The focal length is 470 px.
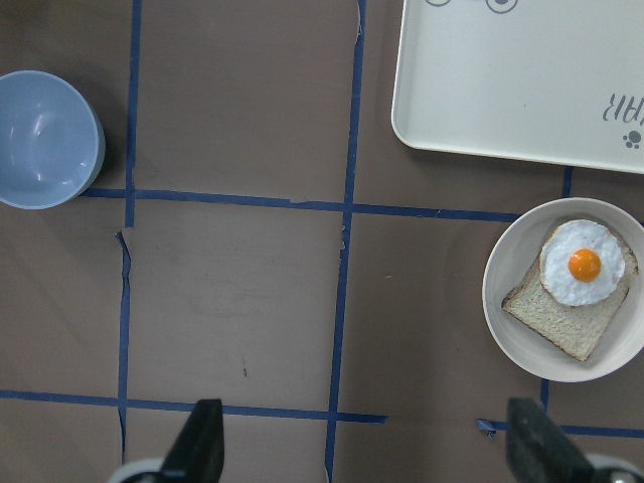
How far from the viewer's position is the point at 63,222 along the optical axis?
51.7 centimetres

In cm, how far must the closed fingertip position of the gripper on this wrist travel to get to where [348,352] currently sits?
37.3

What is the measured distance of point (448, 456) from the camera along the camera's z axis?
1.758 feet

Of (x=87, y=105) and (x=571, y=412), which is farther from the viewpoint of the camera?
(x=571, y=412)

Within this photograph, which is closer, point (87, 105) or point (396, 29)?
point (87, 105)

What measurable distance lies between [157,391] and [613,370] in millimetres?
519

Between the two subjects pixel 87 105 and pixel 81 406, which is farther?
pixel 81 406

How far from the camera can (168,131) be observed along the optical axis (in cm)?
51.0

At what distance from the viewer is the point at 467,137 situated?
1.667ft

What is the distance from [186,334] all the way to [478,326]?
0.33 metres

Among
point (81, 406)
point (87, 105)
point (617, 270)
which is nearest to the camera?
point (87, 105)

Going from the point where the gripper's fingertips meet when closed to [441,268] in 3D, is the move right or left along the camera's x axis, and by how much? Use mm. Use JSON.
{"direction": "right", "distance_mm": 117}

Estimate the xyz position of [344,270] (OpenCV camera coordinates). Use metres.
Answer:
(0.022, 0.030, 0.521)

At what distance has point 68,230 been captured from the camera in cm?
51.8

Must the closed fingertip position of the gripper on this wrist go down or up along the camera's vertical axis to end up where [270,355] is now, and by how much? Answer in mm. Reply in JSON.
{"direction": "down", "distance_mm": 69}

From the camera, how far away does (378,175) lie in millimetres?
514

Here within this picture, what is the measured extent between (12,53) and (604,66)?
64.3 cm

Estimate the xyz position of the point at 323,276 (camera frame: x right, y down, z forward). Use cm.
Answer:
(-0.2, 3.7, 52.1)

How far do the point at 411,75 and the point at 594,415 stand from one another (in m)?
0.44

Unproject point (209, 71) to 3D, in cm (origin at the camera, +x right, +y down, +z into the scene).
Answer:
(-12.5, -18.6, 50.6)

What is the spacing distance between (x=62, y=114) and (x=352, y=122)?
308mm

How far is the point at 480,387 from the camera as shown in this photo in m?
0.53

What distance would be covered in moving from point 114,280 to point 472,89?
447mm

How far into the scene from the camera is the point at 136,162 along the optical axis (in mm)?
513

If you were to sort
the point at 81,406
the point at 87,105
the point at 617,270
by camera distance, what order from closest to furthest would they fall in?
the point at 87,105
the point at 617,270
the point at 81,406

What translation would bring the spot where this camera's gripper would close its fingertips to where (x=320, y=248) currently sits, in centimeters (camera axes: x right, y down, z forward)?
(-1.7, -5.2, 35.9)

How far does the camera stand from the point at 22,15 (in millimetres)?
502
